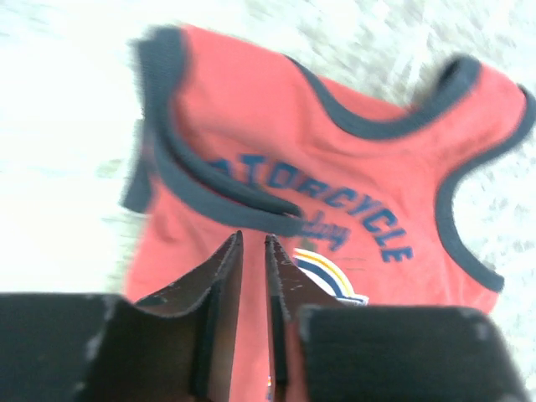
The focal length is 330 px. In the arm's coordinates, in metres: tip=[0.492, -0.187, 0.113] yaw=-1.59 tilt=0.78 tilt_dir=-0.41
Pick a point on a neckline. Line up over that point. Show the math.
Neckline: pixel (458, 77)
Spot straight below the gripper: (220, 212)
Error right in the image ≈ 0.169 m
Error up in the image ≈ 0.093 m
Image right, in the arm's axes = (cos(yaw), sin(yaw)) = (cos(-1.59), sin(-1.59)) = (-0.019, -1.000)
Image up, in the arm's axes = (-sin(yaw), cos(yaw)) = (1.000, -0.019)
Move = error right × image right + error up × image up = 0.169 × (-0.019, -1.000) + 0.093 × (1.000, -0.019) = (0.090, -0.171) m
New position = tip + move = (0.492, -0.187) + (0.090, -0.171) = (0.582, -0.358) m
Distance to move = √(0.090² + (-0.171)²) = 0.193 m
Lined up to begin with (within 0.02 m)? 0.193 ≥ 0.02, so no
